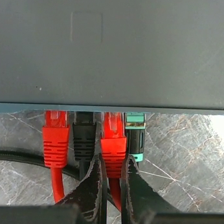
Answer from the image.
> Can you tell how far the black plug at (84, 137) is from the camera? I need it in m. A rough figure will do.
0.14 metres
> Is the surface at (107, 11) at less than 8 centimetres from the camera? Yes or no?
no
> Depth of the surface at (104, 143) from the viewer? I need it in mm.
130 millimetres
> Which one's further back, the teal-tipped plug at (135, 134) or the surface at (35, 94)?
the teal-tipped plug at (135, 134)
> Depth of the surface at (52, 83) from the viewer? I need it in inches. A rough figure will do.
4 inches
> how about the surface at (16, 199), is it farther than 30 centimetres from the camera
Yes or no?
no
